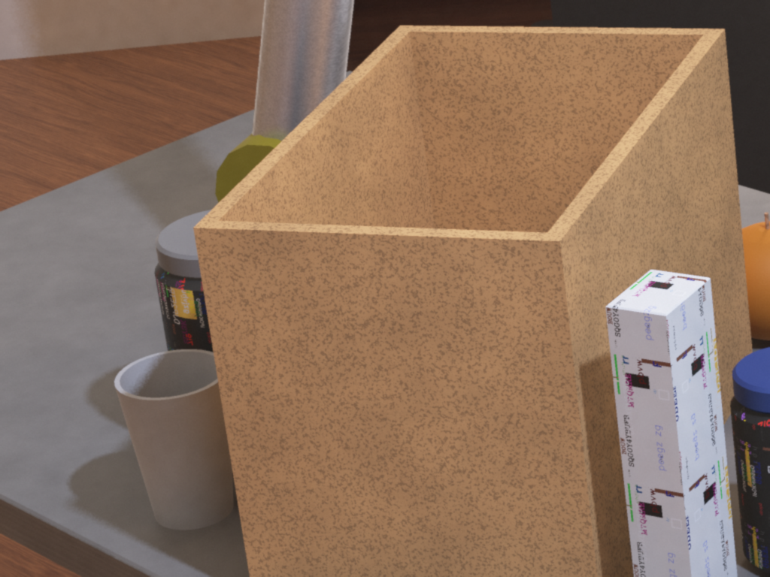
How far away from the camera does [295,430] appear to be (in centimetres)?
166.1

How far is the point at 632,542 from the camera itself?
1603mm

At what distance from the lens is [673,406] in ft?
5.095

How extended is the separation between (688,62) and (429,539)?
313 millimetres

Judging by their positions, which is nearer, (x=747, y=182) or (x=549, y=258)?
(x=549, y=258)

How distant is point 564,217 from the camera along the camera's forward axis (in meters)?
1.581

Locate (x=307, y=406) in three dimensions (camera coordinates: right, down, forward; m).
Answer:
(-0.040, 0.062, 1.652)

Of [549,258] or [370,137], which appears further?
[370,137]

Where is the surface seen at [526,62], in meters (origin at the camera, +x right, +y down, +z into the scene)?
(0.083, -0.132, 1.849)

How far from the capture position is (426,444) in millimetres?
1634

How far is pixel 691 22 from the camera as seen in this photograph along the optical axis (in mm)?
2485

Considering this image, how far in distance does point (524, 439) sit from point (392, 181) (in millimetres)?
288

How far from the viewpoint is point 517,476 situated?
1.622m

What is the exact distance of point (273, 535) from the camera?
1.695 metres

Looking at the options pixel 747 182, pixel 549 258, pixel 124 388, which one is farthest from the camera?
pixel 747 182

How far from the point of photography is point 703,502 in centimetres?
159.1

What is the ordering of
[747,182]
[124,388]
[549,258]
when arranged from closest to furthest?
[549,258], [124,388], [747,182]

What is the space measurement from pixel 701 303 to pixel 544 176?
1.080ft

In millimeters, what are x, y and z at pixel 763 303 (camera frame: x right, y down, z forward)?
(227, 9, 1895)

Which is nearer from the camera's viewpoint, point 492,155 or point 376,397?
point 376,397

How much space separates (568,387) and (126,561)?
0.320 metres

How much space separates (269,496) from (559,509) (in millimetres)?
164

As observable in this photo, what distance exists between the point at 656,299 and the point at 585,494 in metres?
0.122
